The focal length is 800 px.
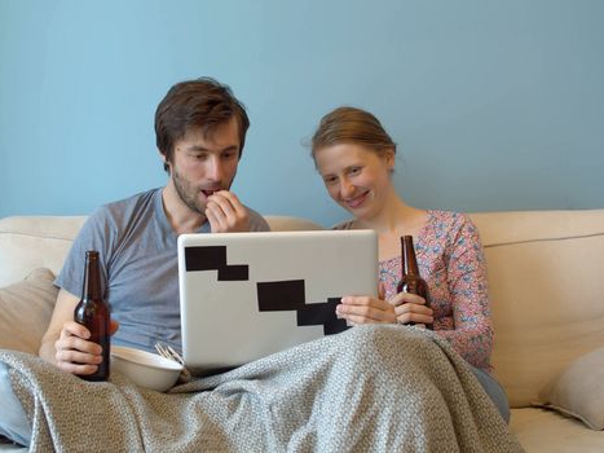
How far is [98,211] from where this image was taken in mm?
1781

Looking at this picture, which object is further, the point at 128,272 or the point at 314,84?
the point at 314,84

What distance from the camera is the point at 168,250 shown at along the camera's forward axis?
5.66ft

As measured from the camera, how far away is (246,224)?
1658 millimetres

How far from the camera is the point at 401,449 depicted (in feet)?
3.72

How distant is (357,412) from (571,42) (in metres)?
1.50

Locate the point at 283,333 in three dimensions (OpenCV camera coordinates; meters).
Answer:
(-0.03, 0.18, 1.38)

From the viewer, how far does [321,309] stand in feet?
4.58

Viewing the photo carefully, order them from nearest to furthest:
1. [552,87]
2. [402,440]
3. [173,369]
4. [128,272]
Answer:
[402,440], [173,369], [128,272], [552,87]

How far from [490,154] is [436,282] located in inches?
24.8

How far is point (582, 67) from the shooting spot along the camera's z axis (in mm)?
2254

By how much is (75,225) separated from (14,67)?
0.56 metres

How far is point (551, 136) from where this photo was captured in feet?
7.40

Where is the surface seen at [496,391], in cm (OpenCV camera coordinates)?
(36, 31, 150)

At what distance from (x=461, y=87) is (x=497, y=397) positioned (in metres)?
1.03

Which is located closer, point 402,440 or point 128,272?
point 402,440

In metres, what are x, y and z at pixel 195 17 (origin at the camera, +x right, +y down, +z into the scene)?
(-0.30, -0.59, 2.25)

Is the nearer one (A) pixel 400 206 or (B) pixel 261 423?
(B) pixel 261 423

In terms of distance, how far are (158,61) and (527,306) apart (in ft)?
3.92

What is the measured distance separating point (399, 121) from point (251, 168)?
436 millimetres

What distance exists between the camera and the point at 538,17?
2.25m

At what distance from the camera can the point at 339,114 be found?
6.19 feet

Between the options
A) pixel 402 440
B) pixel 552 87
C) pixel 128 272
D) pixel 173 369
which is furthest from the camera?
pixel 552 87
